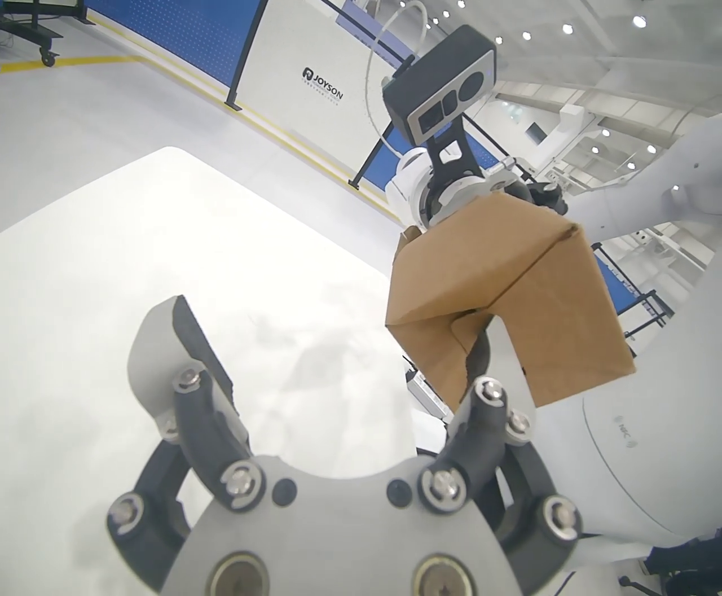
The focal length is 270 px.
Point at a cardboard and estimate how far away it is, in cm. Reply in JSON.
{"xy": [507, 257], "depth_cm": 9.7}
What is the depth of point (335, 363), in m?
0.434
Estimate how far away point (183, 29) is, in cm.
218.6
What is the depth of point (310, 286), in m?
0.522
